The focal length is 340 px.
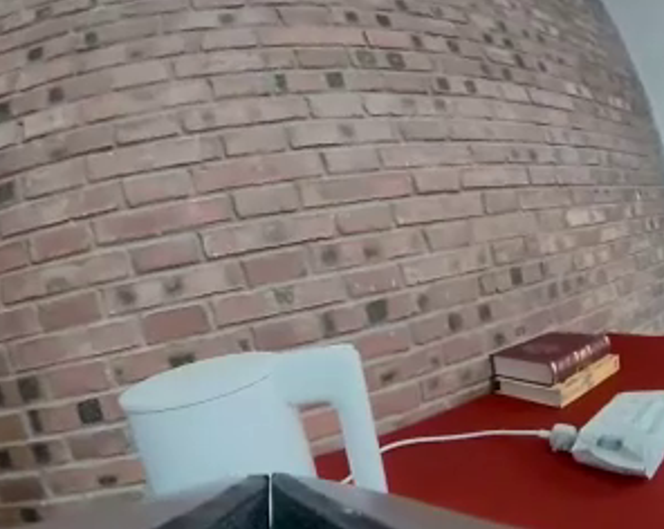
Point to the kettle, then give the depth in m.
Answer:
(229, 415), 0.196 m

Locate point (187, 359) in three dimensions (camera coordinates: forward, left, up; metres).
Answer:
(0.503, 0.235, -0.154)

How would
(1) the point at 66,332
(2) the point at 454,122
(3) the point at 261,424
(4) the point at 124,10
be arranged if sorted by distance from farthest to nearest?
(2) the point at 454,122, (4) the point at 124,10, (1) the point at 66,332, (3) the point at 261,424

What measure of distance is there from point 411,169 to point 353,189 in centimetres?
14.4

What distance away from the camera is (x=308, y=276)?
59.3 centimetres

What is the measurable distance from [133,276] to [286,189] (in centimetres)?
30.4

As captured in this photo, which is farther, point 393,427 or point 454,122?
point 454,122

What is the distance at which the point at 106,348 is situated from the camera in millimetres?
459

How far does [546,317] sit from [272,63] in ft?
2.750

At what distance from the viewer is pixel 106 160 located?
50.0 centimetres

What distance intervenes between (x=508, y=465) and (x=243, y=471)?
39.8 cm

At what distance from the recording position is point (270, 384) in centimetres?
21.7

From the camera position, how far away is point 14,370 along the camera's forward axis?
0.394 meters

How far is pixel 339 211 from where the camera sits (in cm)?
63.1

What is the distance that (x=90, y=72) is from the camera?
506 mm

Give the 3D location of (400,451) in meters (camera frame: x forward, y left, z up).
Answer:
(0.509, -0.122, -0.303)

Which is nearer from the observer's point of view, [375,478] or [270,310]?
[375,478]

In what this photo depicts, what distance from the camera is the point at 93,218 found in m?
0.481
